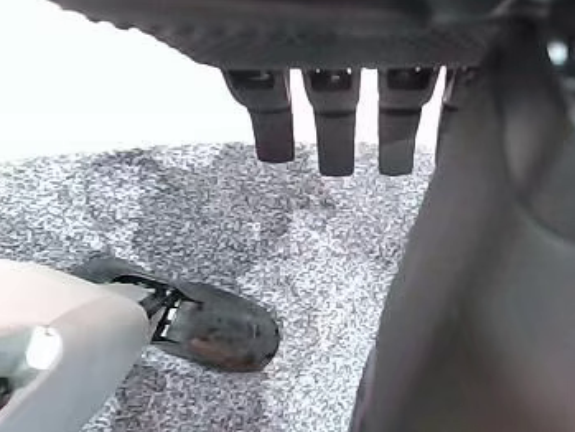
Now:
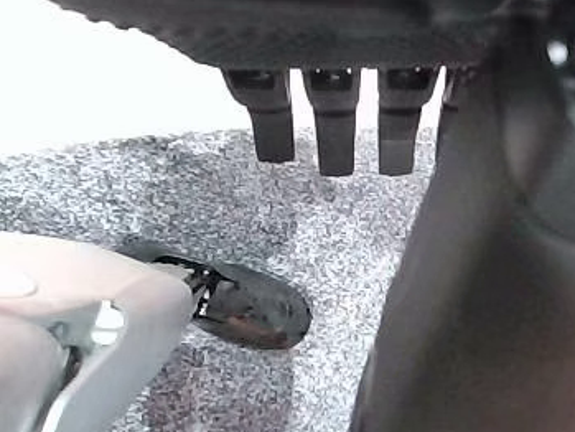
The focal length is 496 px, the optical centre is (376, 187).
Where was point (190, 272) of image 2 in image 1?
[150, 293]
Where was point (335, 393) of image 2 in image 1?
[304, 418]
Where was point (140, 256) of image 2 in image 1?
[98, 276]
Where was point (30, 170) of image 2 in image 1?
out of view
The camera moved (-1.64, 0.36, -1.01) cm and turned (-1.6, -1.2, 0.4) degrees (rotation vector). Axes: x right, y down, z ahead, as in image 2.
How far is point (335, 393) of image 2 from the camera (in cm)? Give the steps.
In image 1: (304, 418)
Lens distortion: small
Corrected for the turn = (304, 418) rotated by (1.6, 1.2, -0.4) degrees = (317, 401)
Shift in x = 317 − 335 = -18 px
Pixels from centre = 317 − 376 = -59 px
Depth = (focal length × move right − pixels from centre × move ahead) ÷ shift = (496 × (-1.64) − (-59) × (-1.01)) ÷ (-18) = (-813.44 − 59.59) ÷ (-18) = -873.03 ÷ (-18) = 48.5 cm
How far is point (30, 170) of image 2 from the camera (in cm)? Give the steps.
In image 1: out of view, so can't triangulate
Depth by eye ≈ 43.1 cm
